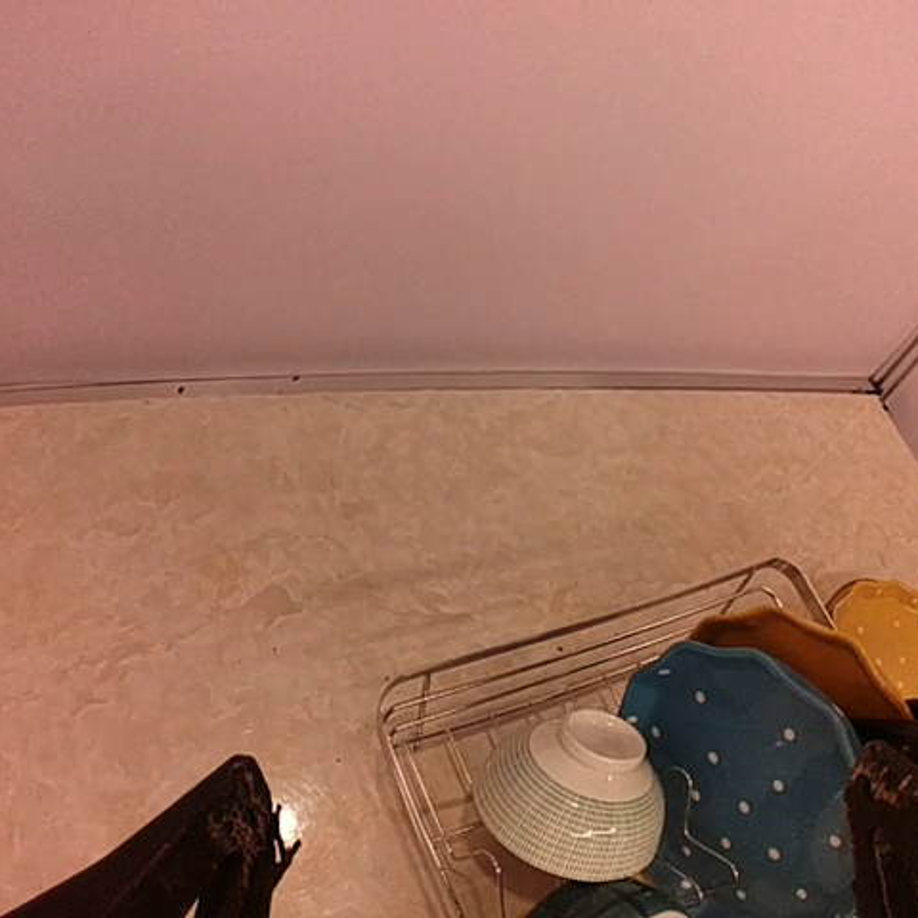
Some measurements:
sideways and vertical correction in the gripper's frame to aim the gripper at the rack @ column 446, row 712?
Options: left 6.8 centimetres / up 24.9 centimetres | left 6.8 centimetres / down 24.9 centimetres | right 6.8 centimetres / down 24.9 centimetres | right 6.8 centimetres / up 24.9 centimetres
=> left 6.8 centimetres / down 24.9 centimetres
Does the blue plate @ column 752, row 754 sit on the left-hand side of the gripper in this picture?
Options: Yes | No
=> No
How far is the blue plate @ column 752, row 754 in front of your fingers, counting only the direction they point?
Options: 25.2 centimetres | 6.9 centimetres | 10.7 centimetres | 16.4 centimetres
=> 16.4 centimetres
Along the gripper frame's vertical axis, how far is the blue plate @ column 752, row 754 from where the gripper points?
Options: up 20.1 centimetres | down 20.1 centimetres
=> down 20.1 centimetres
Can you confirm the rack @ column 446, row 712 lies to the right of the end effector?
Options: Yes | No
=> No
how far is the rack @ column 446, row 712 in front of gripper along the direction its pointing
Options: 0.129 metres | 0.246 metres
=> 0.246 metres
